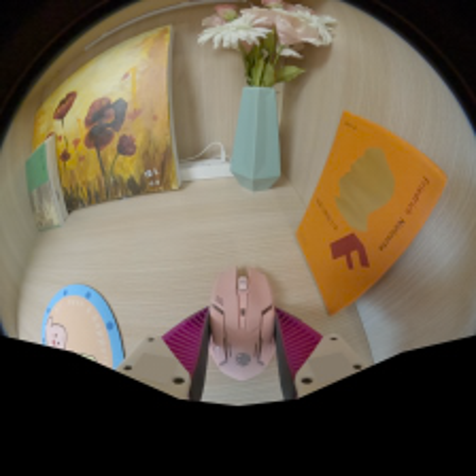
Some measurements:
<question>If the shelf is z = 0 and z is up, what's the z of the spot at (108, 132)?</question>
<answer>About 155 millimeters.</answer>
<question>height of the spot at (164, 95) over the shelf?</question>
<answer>About 197 millimeters.</answer>
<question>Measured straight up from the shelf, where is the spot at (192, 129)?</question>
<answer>About 100 millimeters.</answer>
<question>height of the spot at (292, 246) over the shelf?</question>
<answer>About 0 millimeters.</answer>
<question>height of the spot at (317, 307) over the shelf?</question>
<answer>About 0 millimeters.</answer>
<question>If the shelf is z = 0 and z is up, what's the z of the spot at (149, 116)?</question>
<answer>About 162 millimeters.</answer>
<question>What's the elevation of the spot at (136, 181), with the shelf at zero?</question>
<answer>About 39 millimeters.</answer>
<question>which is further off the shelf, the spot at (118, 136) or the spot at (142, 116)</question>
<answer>The spot at (142, 116).</answer>
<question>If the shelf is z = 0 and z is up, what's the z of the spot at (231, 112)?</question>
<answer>About 134 millimeters.</answer>
